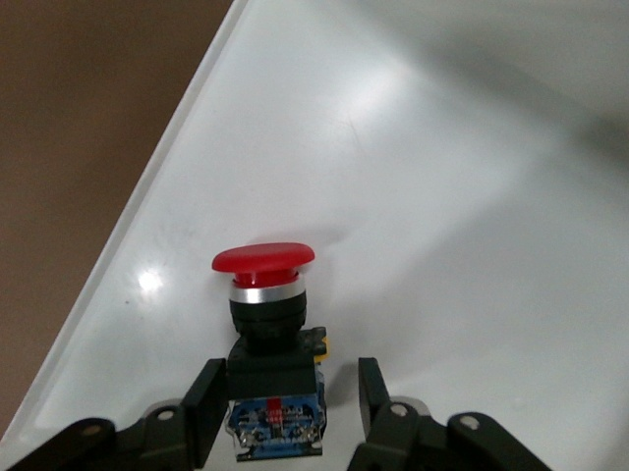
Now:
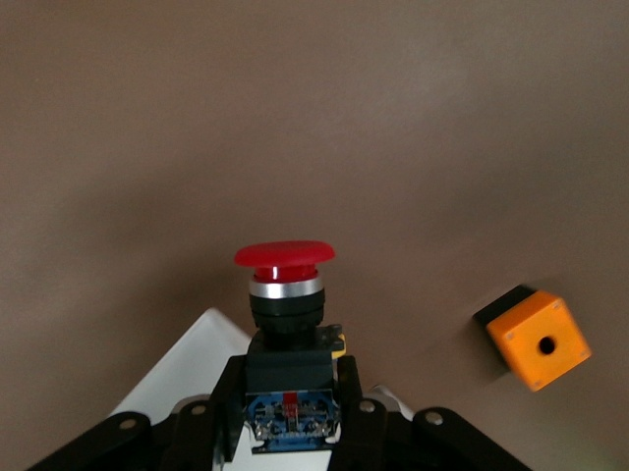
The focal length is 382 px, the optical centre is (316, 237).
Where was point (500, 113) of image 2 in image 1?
out of view
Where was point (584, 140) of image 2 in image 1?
out of view
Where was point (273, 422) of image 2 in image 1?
moved
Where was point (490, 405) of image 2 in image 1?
out of view
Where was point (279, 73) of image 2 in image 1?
out of view
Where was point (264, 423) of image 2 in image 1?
moved
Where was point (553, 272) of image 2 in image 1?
out of view
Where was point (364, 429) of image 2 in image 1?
on the gripper
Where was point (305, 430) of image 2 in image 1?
moved
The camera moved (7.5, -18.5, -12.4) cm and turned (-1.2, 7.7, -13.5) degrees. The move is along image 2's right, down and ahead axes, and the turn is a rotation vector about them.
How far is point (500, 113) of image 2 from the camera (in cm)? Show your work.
Match in image 1: out of view, so can't triangulate
Estimated depth: about 42.4 cm
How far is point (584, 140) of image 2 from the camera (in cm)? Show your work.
Match in image 1: out of view, so can't triangulate
Estimated depth: about 43.7 cm
